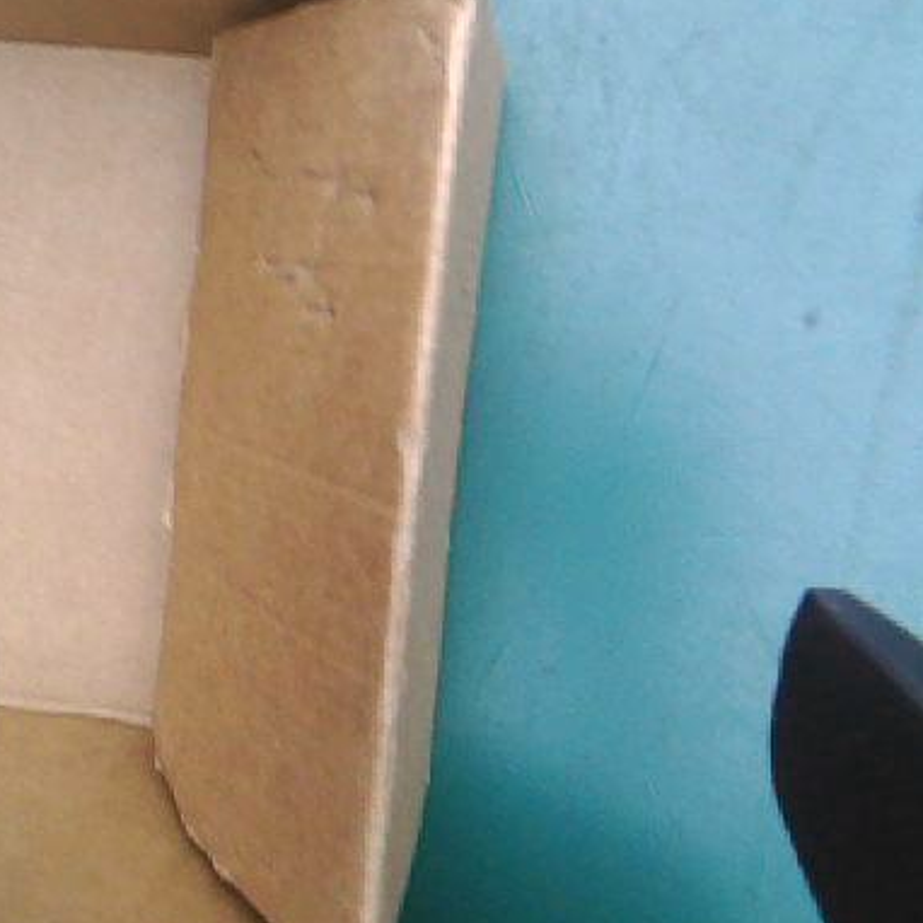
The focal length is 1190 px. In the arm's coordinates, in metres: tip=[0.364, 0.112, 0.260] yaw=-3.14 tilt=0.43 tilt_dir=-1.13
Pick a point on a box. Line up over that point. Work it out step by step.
Box: pixel (42, 216)
Spot straight below the gripper: (502, 500)
Error right in the image ≈ -0.121 m
Error up in the image ≈ 0.070 m
Image right, in the arm's axes = (cos(yaw), sin(yaw)) = (cos(-3.14), sin(-3.14)) = (-1.000, -0.002)
Image up, in the arm's axes = (-sin(yaw), cos(yaw)) = (0.002, -1.000)
Move = error right × image right + error up × image up = -0.121 × (-1.000, -0.002) + 0.070 × (0.002, -1.000) = (0.121, -0.070) m
Goal = tip + move = (0.364, 0.112) + (0.121, -0.070) = (0.485, 0.042) m
Length of the move = √(0.121² + (-0.070)²) = 0.140 m
Lined up to begin with (within 0.02 m)? 0.140 ≥ 0.02, so no
